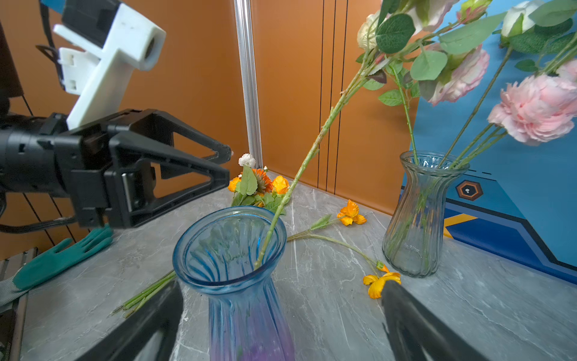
The forward offset of the vase at (x=217, y=248) from the gripper's fingertips along the tool axis is 9.8 cm.
The TCP must translate sideways to align with the vase at (x=217, y=248), by 7.1 cm to the left.
